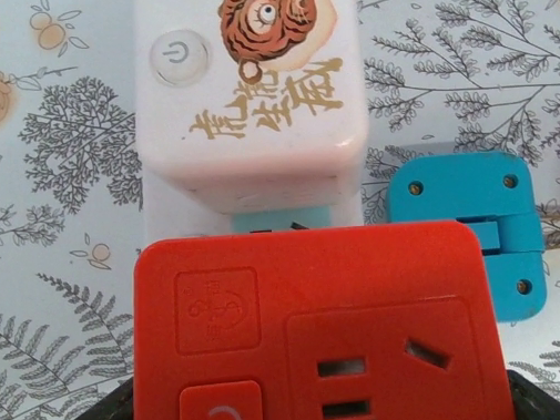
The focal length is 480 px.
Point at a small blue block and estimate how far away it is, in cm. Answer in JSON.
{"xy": [470, 187], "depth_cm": 18.1}
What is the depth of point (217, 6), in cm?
11.7
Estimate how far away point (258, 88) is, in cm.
11.3
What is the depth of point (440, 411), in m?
0.075
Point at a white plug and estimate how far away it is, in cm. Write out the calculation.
Pixel: (252, 109)
Endpoints: (137, 88), (363, 84)
Span in pixels = sqrt((363 - 137)**2 + (88 - 84)**2) = 226 px
Actual span ~ 5.4 cm
Distance from the camera = focal length * actual span / span in pixels = 480 * 5.4 / 226 = 11.5 cm
